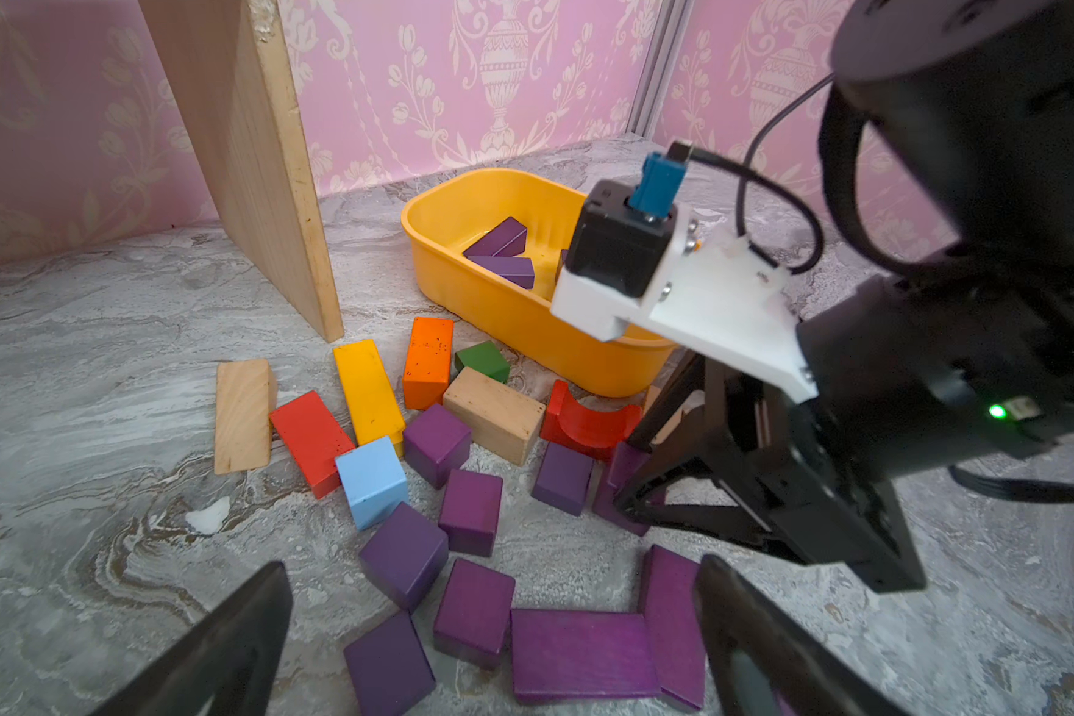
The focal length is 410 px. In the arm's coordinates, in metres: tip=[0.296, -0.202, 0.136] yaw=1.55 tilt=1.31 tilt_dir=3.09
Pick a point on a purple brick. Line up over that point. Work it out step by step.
Purple brick: at (407, 549)
Spot straight below the gripper: (464, 696)
Offset right in the picture ~ -0.031 m
Offset up in the picture ~ 0.045 m
Picture right, in the arm's axes = (cos(yaw), sin(yaw)) = (cos(1.55), sin(1.55)) = (0.021, 1.000)
Picture up, in the arm's axes = (-sin(yaw), cos(yaw)) = (-1.000, 0.021)
Move = offset right * picture right + offset up * picture up = -0.031 * (0.021, 1.000) + 0.045 * (-1.000, 0.021) = (-0.046, -0.030) m
New position = tip + move = (0.296, -0.202) + (-0.046, -0.030) = (0.250, -0.232) m
Length of the move = sqrt((-0.046)**2 + (-0.030)**2) = 0.055 m
Lined up to begin with (within 0.02 m)? 0.055 >= 0.02, so no
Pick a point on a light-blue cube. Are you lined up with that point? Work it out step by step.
Light-blue cube: at (374, 483)
Spot straight below the gripper: (464, 696)
Offset right in the picture ~ -0.053 m
Offset up in the picture ~ 0.076 m
Picture right, in the arm's axes = (cos(yaw), sin(yaw)) = (cos(1.55), sin(1.55)) = (0.021, 1.000)
Picture up, in the arm's axes = (-sin(yaw), cos(yaw)) = (-1.000, 0.021)
Move = offset right * picture right + offset up * picture up = -0.053 * (0.021, 1.000) + 0.076 * (-1.000, 0.021) = (-0.077, -0.051) m
New position = tip + move = (0.296, -0.202) + (-0.077, -0.051) = (0.219, -0.253) m
Length of the move = sqrt((-0.077)**2 + (-0.051)**2) = 0.092 m
Lined up (within 0.02 m)? 0.092 >= 0.02, so no
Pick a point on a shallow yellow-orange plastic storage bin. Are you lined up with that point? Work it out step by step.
Shallow yellow-orange plastic storage bin: at (456, 211)
Spot straight below the gripper: (464, 696)
Offset right in the picture ~ -0.027 m
Offset up in the picture ~ 0.340 m
Picture right, in the arm's axes = (cos(yaw), sin(yaw)) = (cos(1.55), sin(1.55)) = (0.021, 1.000)
Picture up, in the arm's axes = (-sin(yaw), cos(yaw)) = (-1.000, 0.021)
Move = offset right * picture right + offset up * picture up = -0.027 * (0.021, 1.000) + 0.340 * (-1.000, 0.021) = (-0.341, -0.020) m
New position = tip + move = (0.296, -0.202) + (-0.341, -0.020) = (-0.045, -0.222) m
Length of the move = sqrt((-0.341)**2 + (-0.020)**2) = 0.342 m
Lined up (within 0.02 m)? 0.342 >= 0.02, so no
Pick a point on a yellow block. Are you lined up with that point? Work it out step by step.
Yellow block: at (370, 397)
Spot straight below the gripper: (464, 696)
Offset right in the picture ~ -0.069 m
Offset up in the picture ~ 0.142 m
Picture right, in the arm's axes = (cos(yaw), sin(yaw)) = (cos(1.55), sin(1.55)) = (0.021, 1.000)
Picture up, in the arm's axes = (-sin(yaw), cos(yaw)) = (-1.000, 0.021)
Move = offset right * picture right + offset up * picture up = -0.069 * (0.021, 1.000) + 0.142 * (-1.000, 0.021) = (-0.143, -0.066) m
New position = tip + move = (0.296, -0.202) + (-0.143, -0.066) = (0.153, -0.268) m
Length of the move = sqrt((-0.143)**2 + (-0.066)**2) = 0.157 m
Lined up (within 0.02 m)? 0.157 >= 0.02, so no
